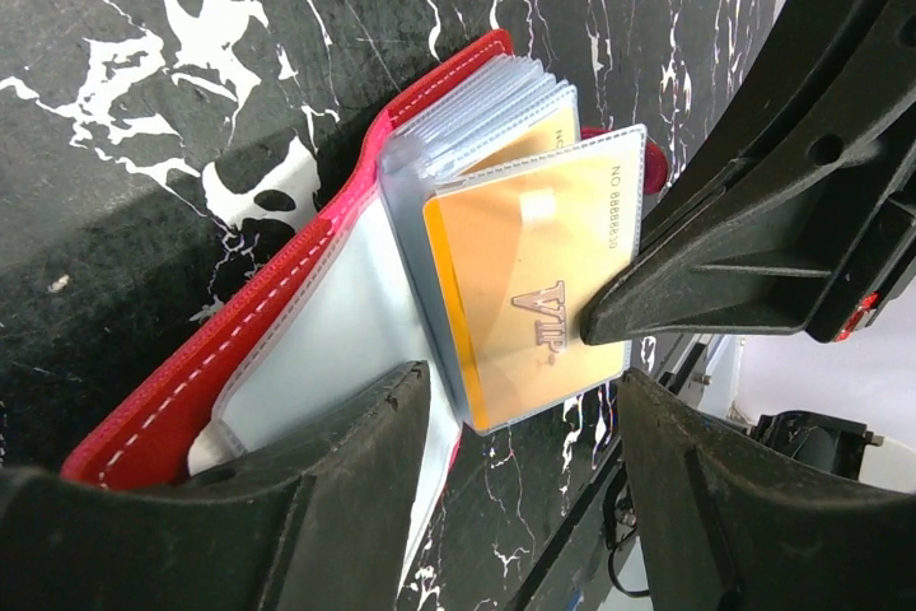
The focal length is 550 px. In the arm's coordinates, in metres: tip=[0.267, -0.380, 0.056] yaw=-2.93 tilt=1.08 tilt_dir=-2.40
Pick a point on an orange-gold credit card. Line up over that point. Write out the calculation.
Orange-gold credit card: pixel (533, 223)
Where the gripper would land: (475, 361)
Offset right in the image ≈ 0.007 m
Offset up in the image ≈ 0.041 m
Image right, in the arm's axes = (cos(yaw), sin(yaw)) = (cos(-2.93), sin(-2.93)) = (-0.978, -0.210)
Image up, in the arm's axes = (-sin(yaw), cos(yaw)) = (0.210, -0.978)
Move = offset right × image right + offset up × image up = 0.007 × (-0.978, -0.210) + 0.041 × (0.210, -0.978) = (0.002, -0.042) m
New position = tip + move = (0.267, -0.380) + (0.002, -0.042) = (0.269, -0.422) m
Distance to move = √(0.002² + (-0.042)²) = 0.042 m
Lined up to begin with (within 0.02 m)? 0.042 ≥ 0.02, so no
